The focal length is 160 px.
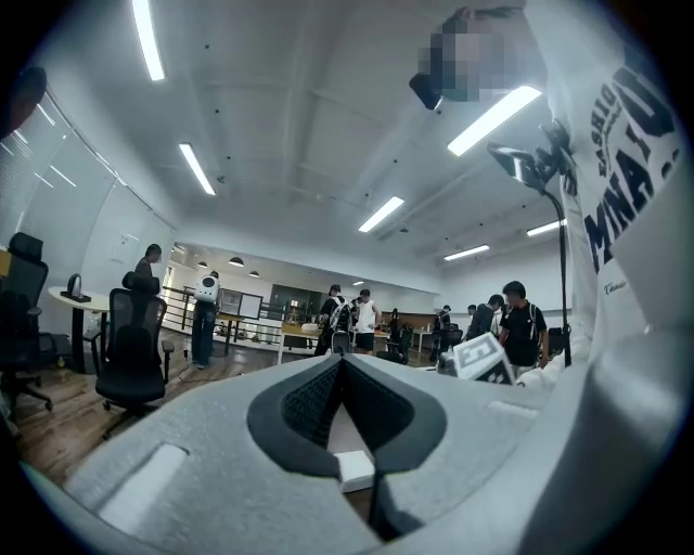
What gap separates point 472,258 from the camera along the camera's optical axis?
181.86 inches

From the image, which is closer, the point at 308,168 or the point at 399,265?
the point at 308,168

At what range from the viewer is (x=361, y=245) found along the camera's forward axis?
15.161 ft

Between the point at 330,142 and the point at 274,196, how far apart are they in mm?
2106

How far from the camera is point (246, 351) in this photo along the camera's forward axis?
9.964 feet

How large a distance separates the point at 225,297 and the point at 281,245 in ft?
5.891

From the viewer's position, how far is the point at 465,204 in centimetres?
281.9

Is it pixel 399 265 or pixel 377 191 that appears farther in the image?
pixel 399 265

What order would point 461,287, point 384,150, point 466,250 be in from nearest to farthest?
point 384,150
point 466,250
point 461,287

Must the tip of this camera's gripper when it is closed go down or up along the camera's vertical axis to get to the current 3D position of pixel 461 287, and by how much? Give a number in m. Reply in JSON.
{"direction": "down", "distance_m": 0.353}

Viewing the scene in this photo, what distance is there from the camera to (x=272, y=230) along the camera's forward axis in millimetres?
3869

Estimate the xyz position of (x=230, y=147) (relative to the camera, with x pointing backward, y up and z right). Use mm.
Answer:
(-2258, 2430, -2173)

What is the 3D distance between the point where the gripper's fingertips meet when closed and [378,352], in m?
3.388

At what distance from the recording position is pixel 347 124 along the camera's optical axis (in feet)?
6.384

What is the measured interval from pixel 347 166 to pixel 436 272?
4680mm

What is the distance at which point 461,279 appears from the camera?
484.7cm

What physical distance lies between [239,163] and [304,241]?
2339mm

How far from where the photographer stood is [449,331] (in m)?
3.570

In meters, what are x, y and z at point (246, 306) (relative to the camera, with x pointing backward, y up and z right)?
(-2.748, -0.569, -1.818)

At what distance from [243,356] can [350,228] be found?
4105 mm

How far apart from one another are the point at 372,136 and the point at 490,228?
3476mm

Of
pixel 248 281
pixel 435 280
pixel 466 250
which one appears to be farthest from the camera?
pixel 248 281

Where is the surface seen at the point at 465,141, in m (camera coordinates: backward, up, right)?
(-1.127, 1.332, 1.195)

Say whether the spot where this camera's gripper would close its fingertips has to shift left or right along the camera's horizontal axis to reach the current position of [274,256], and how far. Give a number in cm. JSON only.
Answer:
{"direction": "left", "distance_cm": 171.2}

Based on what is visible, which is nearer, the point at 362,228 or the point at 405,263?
the point at 362,228

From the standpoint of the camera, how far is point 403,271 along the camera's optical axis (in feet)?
16.368

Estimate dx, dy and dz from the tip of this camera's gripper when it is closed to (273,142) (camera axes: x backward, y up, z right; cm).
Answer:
(-216.4, 239.2, -125.4)
